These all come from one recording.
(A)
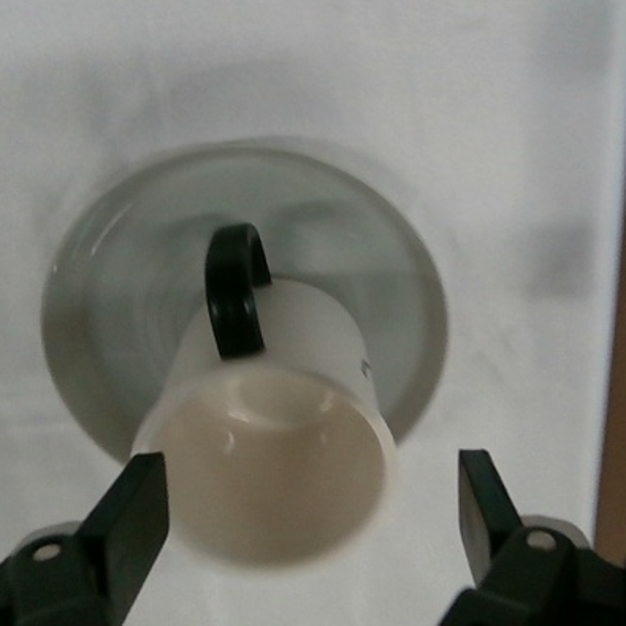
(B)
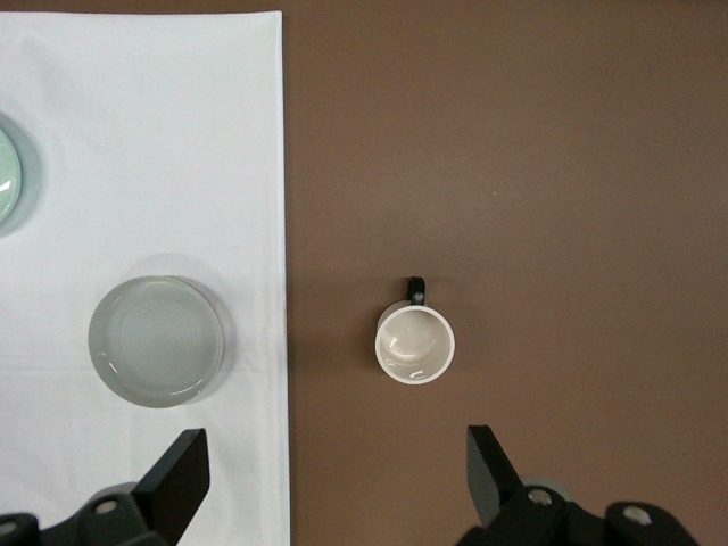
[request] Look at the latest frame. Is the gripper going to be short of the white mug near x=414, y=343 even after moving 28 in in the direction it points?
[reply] No.
